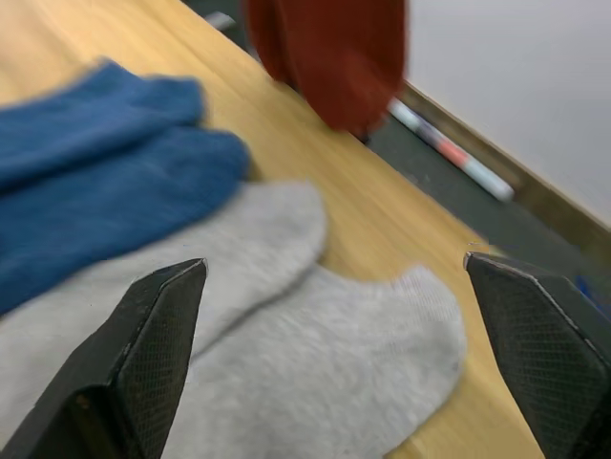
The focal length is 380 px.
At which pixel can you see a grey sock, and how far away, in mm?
[325, 374], 161 mm

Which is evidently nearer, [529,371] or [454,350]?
[529,371]

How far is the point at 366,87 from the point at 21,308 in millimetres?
232

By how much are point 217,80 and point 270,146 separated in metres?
0.081

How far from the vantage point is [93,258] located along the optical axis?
0.608 feet

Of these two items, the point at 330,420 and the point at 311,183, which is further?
the point at 311,183

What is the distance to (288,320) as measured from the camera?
6.83 inches

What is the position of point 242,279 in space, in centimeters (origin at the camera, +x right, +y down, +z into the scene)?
(-3.0, 2.6, 18.2)

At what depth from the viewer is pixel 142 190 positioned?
0.665 ft

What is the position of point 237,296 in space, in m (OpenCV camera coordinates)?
(-0.032, 0.033, 0.177)

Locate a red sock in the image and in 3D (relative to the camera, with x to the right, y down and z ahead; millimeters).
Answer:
(329,53), at (16, -111, 237)

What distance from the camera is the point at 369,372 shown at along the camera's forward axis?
16.4cm

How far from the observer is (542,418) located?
7.1 cm

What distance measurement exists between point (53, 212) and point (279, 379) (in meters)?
0.141

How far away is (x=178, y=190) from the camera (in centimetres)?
20.9

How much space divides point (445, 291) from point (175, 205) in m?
0.150

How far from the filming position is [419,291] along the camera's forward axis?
0.184 meters

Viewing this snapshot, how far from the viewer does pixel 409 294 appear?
183 mm

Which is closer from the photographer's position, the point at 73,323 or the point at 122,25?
the point at 73,323
